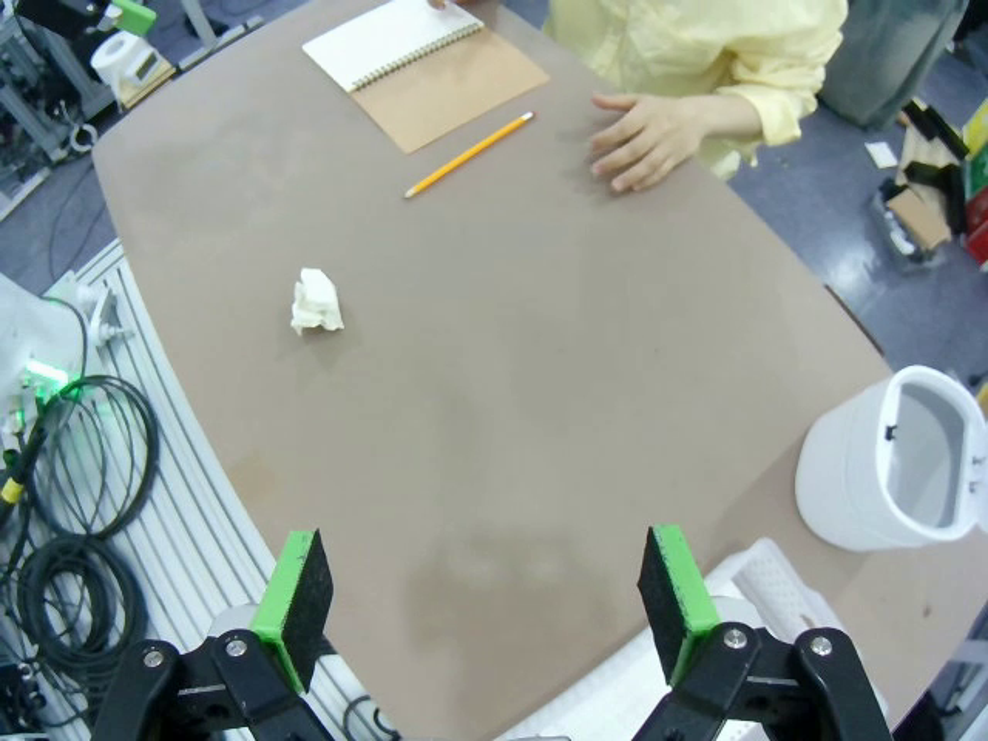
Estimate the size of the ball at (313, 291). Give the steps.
Physical size ≈ 5.4 cm
Endpoints: (312, 269), (317, 328)
Apparent size = √((317 − 312)² + (328 − 269)²) = 59 px
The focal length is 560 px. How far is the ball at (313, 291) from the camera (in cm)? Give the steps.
Distance = focal length × physical size / apparent size = 560 × 5.4 / 59 = 51.3 cm
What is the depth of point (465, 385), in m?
0.497
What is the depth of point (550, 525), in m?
0.459
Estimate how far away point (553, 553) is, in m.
0.452
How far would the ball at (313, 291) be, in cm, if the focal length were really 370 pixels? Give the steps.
Distance = focal length × physical size / apparent size = 370 × 5.4 / 59 = 33.9 cm
